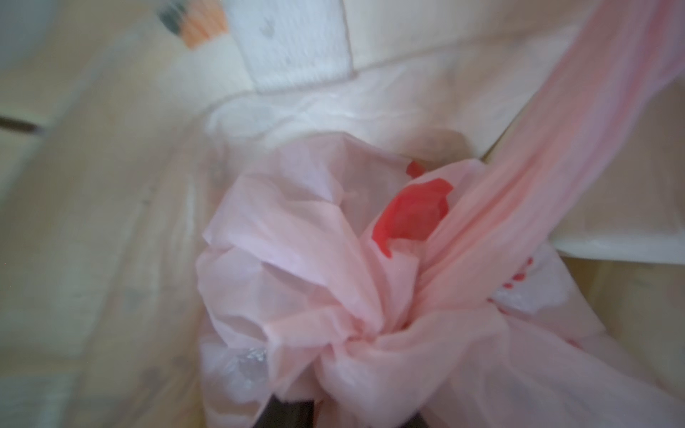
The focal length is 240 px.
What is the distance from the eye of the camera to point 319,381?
7.3cm

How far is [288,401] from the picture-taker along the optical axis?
6.3 centimetres

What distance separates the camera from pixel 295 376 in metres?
0.07

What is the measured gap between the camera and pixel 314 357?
79mm

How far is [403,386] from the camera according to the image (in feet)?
0.23

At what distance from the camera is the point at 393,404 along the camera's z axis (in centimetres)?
6.2

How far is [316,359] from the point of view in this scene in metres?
0.08

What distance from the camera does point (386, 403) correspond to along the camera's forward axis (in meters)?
0.06

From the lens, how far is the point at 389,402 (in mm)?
62
